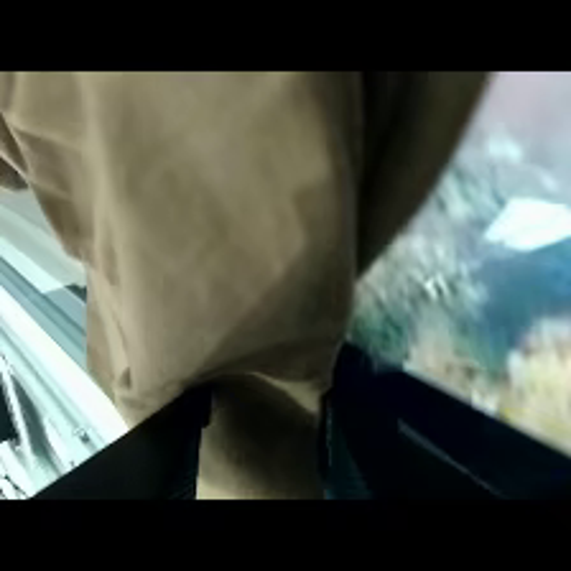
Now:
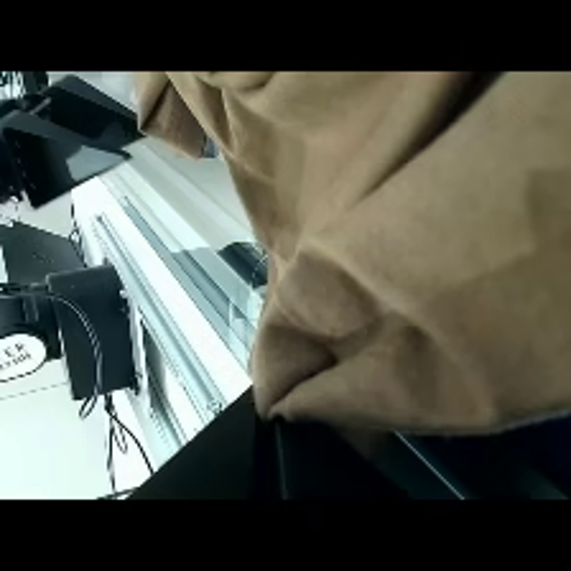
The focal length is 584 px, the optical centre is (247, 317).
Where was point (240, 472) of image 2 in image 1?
on the gripper
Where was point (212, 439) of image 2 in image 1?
on the gripper
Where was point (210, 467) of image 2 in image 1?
on the gripper
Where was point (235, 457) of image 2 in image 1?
on the gripper
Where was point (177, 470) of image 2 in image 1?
on the gripper
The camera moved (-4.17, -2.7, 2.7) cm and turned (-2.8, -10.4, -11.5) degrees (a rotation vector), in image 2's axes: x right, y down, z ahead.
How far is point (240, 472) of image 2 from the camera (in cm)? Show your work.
In image 1: it moves with the camera, so can't triangulate
Estimated depth: about 11.2 cm
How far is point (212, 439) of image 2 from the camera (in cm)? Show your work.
In image 1: it moves with the camera, so can't triangulate
Estimated depth: about 12.6 cm
